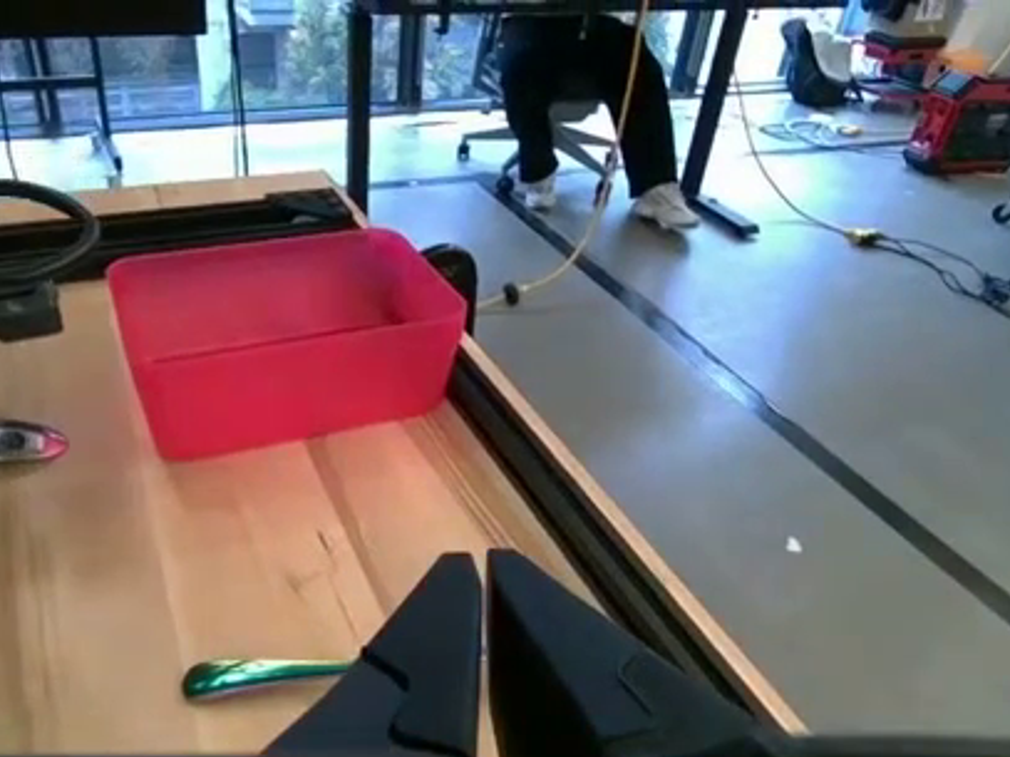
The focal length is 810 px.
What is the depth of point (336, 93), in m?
3.385
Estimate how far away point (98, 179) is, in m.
2.859
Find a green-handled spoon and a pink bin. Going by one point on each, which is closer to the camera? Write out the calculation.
Green-handled spoon: at (219, 678), depth ≈ 32.4 cm
Pink bin: at (356, 338), depth ≈ 42.4 cm
Comparison: 32.4 < 42.4
Closer: green-handled spoon
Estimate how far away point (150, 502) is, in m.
0.408
